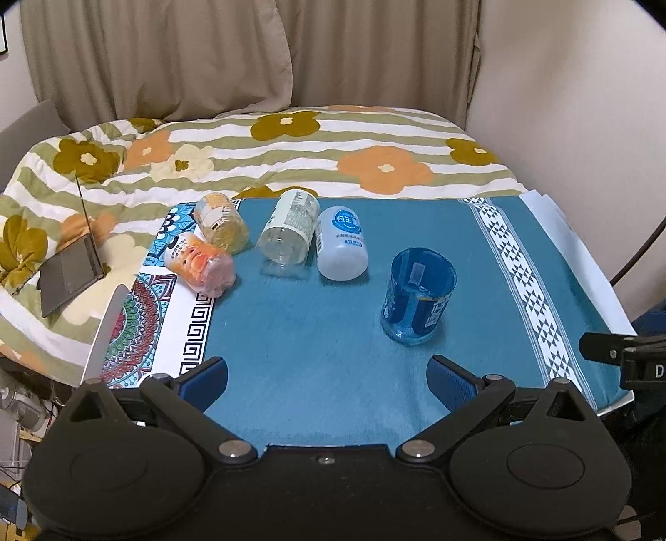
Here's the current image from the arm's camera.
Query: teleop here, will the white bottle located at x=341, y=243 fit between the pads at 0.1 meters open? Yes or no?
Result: yes
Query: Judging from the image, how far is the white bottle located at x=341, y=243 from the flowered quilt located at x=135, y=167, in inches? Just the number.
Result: 42.8
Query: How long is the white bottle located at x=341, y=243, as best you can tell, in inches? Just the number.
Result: 3.6
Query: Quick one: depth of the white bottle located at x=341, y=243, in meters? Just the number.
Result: 0.339
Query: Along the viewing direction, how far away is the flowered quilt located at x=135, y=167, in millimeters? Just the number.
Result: 985
